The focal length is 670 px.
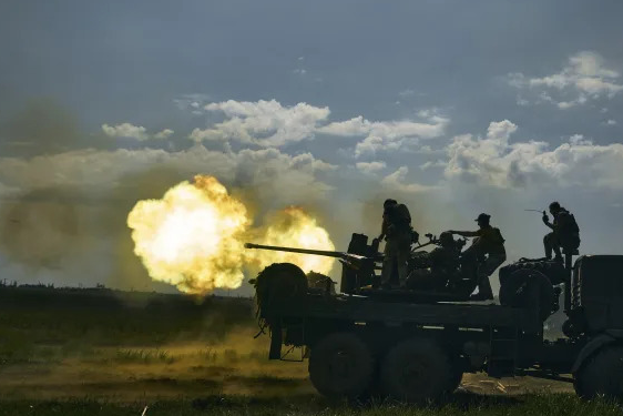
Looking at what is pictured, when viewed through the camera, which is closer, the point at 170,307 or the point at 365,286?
the point at 365,286

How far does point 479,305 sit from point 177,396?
6.27 m

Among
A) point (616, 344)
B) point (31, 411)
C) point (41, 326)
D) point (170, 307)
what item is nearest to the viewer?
point (31, 411)

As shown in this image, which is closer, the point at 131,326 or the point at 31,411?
the point at 31,411

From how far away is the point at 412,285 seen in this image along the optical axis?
564 inches

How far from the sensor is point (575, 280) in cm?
1335

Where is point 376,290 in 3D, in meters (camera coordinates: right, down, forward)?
(1.40, 1.77, 14.42)

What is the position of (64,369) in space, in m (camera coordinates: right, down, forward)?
(-6.60, 4.34, 18.28)

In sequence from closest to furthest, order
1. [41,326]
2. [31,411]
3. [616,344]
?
[31,411], [616,344], [41,326]

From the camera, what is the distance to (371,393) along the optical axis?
1388cm

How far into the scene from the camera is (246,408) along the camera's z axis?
11.8 m

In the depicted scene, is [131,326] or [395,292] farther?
[131,326]

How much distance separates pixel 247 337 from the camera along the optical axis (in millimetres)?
27882

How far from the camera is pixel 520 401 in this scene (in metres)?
13.7

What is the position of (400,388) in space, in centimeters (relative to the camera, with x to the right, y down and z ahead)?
(179, 361, 1337)

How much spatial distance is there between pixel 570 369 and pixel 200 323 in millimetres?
29172

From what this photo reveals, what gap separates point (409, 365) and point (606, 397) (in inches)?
146

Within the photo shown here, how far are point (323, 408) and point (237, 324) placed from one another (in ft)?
84.3

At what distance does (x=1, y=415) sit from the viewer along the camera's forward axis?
9833 mm

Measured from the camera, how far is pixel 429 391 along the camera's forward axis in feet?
43.6

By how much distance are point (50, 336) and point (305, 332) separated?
18.7m

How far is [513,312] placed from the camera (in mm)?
13179

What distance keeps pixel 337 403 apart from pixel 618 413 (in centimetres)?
513
